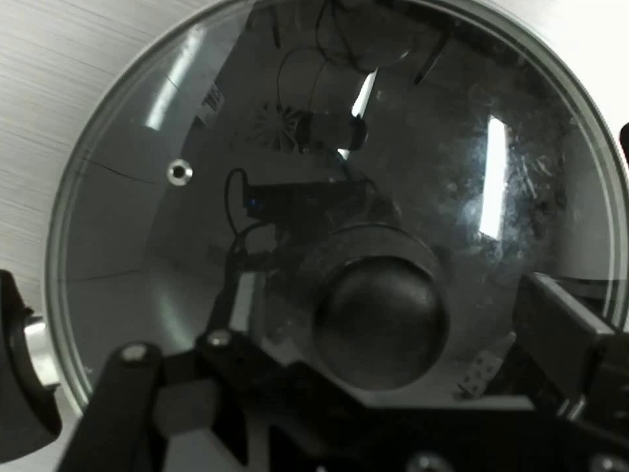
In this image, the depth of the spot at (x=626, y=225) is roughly 19.6 centimeters.
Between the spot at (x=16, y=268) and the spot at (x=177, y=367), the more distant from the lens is the spot at (x=16, y=268).
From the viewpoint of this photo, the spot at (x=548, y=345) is 14.4 centimeters away.
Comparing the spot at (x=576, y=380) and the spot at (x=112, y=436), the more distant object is the spot at (x=576, y=380).
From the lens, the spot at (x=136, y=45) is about 28.4 centimeters away.
